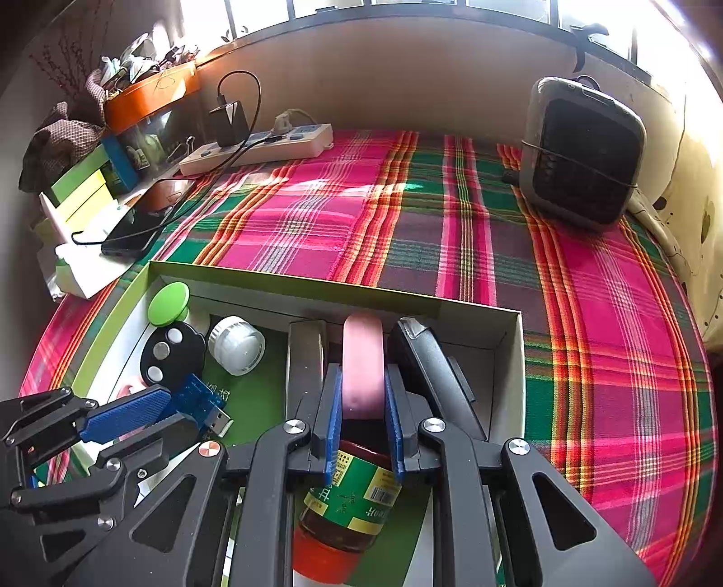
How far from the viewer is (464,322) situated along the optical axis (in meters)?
0.123

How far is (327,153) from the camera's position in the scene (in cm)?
32.1

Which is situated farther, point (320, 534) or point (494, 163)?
point (494, 163)

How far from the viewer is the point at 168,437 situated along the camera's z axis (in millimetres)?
92

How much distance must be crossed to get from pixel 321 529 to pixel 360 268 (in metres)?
0.153

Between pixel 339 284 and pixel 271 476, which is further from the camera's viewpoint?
pixel 339 284

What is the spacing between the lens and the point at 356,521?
0.237 ft

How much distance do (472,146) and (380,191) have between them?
0.185 meters

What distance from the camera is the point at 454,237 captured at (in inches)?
7.75

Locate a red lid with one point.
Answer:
(325, 560)

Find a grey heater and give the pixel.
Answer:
(583,154)

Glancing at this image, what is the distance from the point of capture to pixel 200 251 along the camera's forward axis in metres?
0.217

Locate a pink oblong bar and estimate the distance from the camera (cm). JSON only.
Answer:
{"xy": [362, 352], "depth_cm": 11.8}

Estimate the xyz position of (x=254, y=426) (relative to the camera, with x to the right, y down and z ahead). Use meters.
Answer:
(-0.053, 0.062, 0.124)

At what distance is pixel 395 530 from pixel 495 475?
0.197 ft

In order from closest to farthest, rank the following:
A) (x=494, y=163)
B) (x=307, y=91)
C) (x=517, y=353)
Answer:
1. (x=517, y=353)
2. (x=494, y=163)
3. (x=307, y=91)

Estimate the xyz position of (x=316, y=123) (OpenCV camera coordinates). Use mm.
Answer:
(-69, -290, 378)

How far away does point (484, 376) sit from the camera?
0.127 metres

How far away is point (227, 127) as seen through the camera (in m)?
0.315

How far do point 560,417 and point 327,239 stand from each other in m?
0.195
